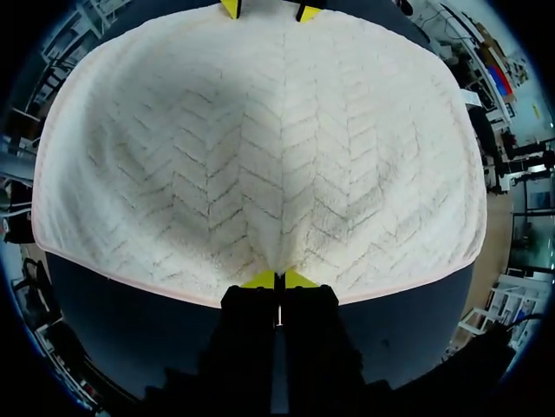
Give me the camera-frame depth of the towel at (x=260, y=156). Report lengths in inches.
4.6 inches

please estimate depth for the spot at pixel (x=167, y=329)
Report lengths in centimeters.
10.8 centimeters

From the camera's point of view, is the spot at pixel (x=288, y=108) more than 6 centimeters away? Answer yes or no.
Yes

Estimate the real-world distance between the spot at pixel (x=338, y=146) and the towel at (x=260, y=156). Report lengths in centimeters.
5.7 centimeters

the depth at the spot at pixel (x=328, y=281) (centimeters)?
11.9 centimeters

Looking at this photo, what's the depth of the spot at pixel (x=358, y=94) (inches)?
5.0 inches

